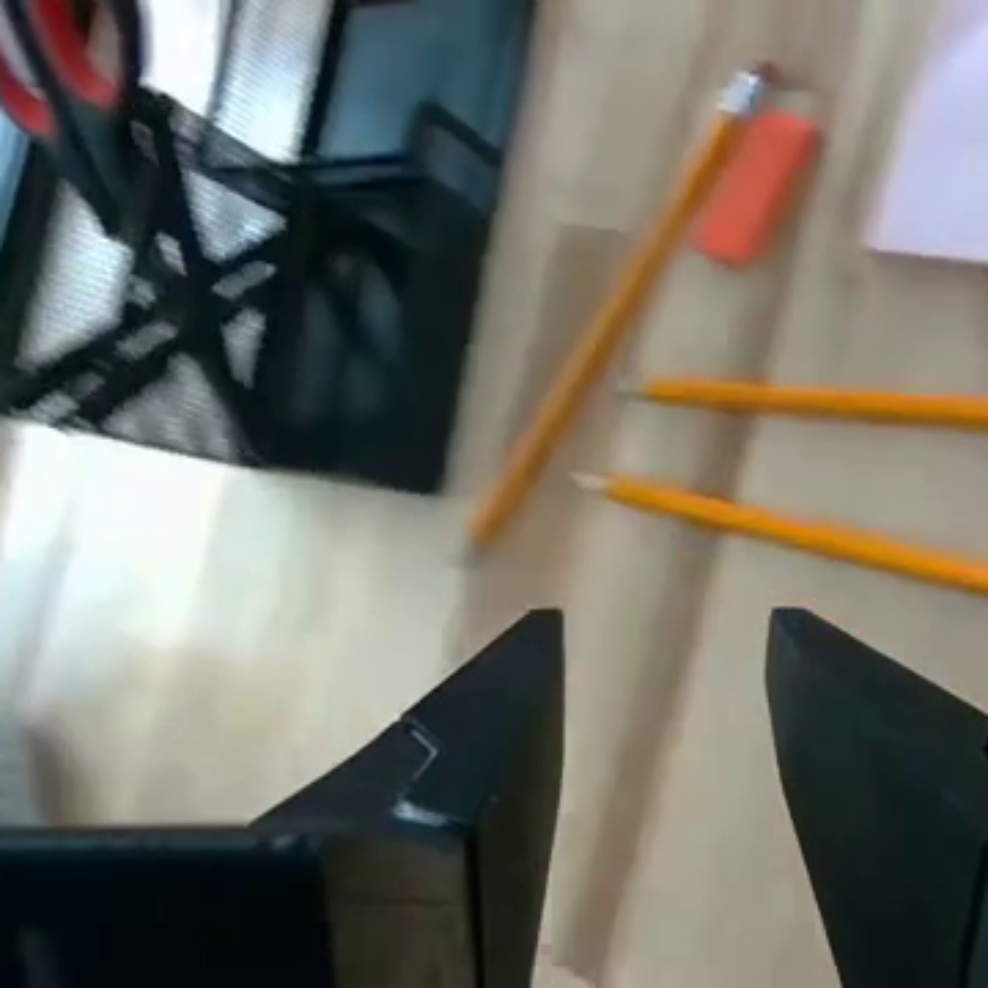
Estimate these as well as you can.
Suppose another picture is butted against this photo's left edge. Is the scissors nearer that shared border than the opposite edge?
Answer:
yes
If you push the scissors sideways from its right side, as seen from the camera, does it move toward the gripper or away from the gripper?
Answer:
away from the gripper
